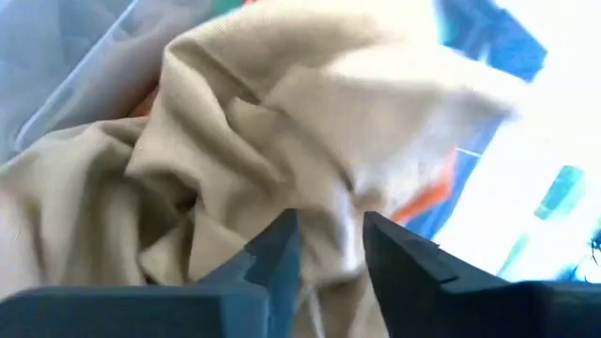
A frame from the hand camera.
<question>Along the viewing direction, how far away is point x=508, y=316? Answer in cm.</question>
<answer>Point x=508, y=316 sits about 4.3 centimetres away.</answer>
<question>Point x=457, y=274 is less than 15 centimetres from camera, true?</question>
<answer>yes</answer>
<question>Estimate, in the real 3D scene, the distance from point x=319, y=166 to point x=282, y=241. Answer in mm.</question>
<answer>About 47 millimetres apart.</answer>
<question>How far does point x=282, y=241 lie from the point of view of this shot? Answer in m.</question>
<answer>About 0.078 metres from the camera.</answer>
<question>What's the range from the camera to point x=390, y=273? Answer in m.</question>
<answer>Around 0.083 metres.</answer>
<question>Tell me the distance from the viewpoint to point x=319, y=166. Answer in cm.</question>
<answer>I'd estimate 11.9 centimetres.</answer>
